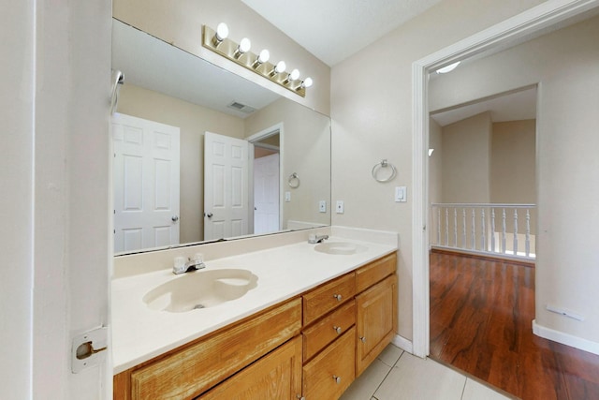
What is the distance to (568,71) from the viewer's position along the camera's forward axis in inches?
64.4

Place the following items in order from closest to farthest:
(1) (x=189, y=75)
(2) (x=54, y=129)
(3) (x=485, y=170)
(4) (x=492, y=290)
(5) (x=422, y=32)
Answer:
1. (2) (x=54, y=129)
2. (1) (x=189, y=75)
3. (5) (x=422, y=32)
4. (4) (x=492, y=290)
5. (3) (x=485, y=170)

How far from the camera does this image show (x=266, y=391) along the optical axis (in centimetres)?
77

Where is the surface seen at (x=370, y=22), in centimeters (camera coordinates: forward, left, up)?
(157, -51, 128)

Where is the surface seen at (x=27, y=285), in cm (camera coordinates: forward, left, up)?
(26, 33, -10)

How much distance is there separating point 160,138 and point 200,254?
2.10 ft

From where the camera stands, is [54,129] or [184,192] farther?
[184,192]

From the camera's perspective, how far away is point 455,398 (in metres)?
1.19

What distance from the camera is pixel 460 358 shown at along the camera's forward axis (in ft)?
4.81

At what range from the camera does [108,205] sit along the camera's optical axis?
34cm

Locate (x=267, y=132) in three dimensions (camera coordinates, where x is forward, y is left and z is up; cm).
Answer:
(160, 24, 50)

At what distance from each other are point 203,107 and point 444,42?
1583 millimetres

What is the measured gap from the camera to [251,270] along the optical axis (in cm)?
109

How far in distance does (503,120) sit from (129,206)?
656 centimetres

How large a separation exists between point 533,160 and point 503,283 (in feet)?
11.5

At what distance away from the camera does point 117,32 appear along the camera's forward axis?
0.98 meters

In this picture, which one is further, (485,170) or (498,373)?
(485,170)

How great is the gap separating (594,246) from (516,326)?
2.71ft

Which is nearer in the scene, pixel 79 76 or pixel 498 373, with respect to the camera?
pixel 79 76

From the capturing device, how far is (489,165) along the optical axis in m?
4.33

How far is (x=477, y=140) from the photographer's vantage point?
431 cm

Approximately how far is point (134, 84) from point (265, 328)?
1.22 meters

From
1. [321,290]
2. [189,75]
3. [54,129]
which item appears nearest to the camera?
[54,129]
